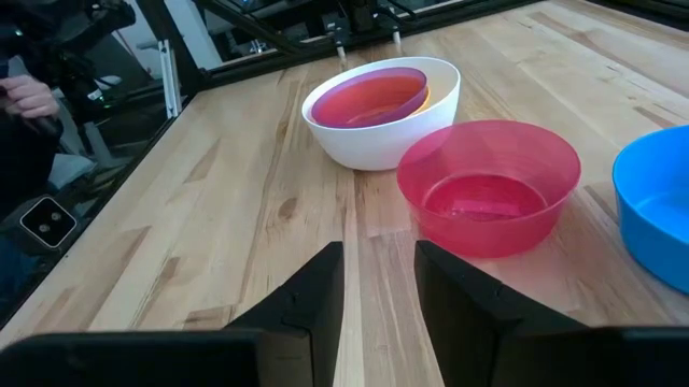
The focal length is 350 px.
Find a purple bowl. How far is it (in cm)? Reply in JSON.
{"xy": [371, 98], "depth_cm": 39.7}
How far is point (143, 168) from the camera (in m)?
0.482
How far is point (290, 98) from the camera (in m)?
0.555
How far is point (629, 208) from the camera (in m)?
0.186
